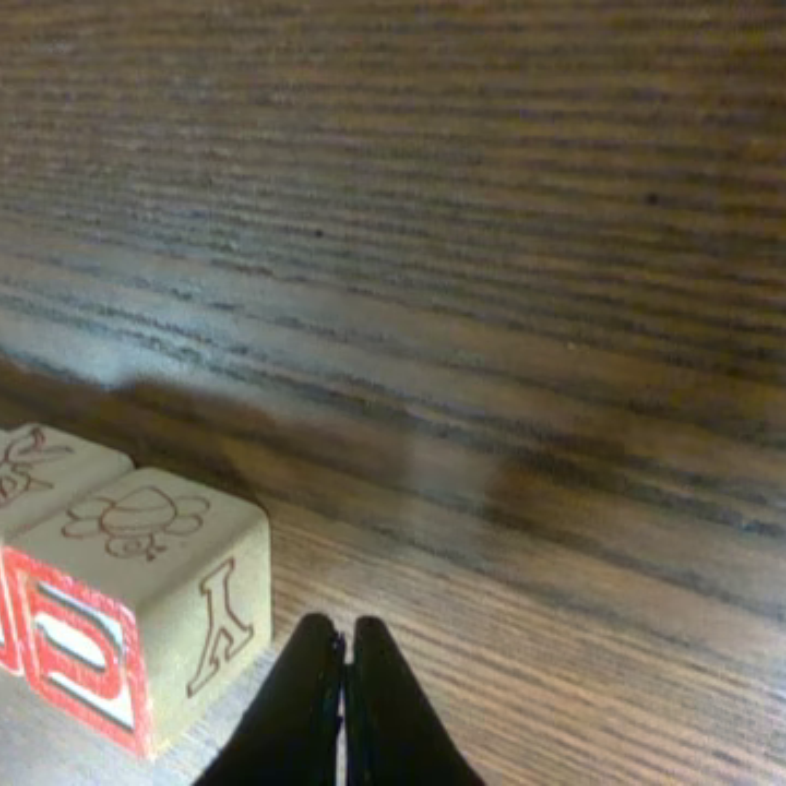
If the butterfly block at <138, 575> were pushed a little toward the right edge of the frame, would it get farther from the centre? no
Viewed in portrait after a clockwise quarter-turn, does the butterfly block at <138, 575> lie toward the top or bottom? top
